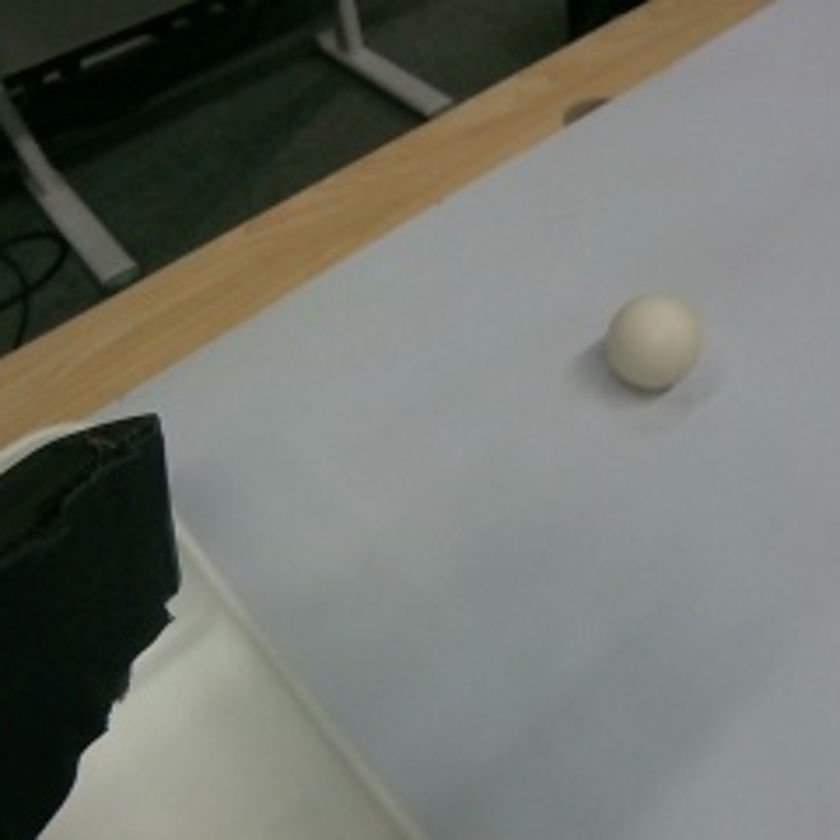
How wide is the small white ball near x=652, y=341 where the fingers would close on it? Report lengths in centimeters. 3.8
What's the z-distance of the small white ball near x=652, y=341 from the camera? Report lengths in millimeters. 314
